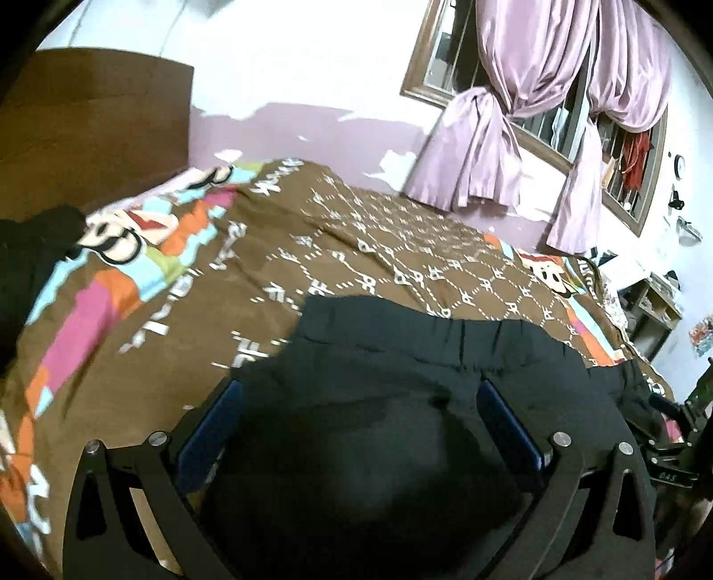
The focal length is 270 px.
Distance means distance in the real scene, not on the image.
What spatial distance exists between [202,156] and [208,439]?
4.123 ft

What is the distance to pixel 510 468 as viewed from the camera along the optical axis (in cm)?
7.0

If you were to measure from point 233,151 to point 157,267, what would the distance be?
841 millimetres

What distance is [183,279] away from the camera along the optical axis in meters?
0.31

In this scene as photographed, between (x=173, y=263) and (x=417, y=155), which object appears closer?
(x=173, y=263)

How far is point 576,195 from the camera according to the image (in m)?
0.92

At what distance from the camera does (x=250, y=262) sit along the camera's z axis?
0.34 m

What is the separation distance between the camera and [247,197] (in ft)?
2.00

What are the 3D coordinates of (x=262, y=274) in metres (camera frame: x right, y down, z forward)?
(-0.117, -0.033, 0.317)

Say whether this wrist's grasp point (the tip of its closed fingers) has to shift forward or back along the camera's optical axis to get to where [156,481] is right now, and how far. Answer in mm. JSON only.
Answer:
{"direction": "back", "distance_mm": 86}

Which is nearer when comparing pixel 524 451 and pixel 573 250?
pixel 524 451

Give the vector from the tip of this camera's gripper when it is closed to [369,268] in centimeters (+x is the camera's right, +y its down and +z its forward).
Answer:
(1.6, -8.2, 26.3)

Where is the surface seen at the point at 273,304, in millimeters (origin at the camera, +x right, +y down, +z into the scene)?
(-90, 4, 279)

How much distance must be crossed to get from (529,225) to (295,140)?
111.9 centimetres

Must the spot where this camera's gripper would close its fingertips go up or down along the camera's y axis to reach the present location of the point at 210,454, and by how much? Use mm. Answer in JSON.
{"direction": "down", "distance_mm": 18}

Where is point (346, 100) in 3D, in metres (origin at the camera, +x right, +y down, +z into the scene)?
(-0.047, -0.772, 0.840)

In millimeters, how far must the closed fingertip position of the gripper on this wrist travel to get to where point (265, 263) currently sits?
252

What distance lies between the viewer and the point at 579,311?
2.491ft

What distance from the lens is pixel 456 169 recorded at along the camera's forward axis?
2.961ft

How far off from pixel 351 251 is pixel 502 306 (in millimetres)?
292

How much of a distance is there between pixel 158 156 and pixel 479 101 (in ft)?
4.02

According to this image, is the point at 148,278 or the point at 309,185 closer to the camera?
the point at 148,278

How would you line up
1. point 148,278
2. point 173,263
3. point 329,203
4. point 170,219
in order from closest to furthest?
point 148,278, point 173,263, point 170,219, point 329,203

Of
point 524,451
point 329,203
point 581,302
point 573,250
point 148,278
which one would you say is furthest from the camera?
point 573,250

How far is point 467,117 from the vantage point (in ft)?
2.65

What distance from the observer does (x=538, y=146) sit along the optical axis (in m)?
0.88

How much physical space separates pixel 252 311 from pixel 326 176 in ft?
1.92
